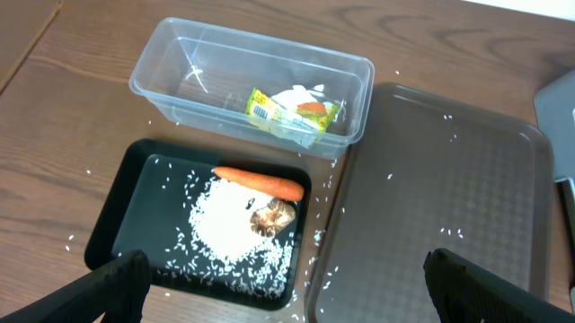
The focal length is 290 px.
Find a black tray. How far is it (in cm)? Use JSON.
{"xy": [148, 220], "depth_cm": 41.8}
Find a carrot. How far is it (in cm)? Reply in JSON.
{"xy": [276, 187], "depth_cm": 41.3}
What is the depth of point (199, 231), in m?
0.413
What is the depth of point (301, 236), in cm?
41.3
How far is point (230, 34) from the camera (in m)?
0.421
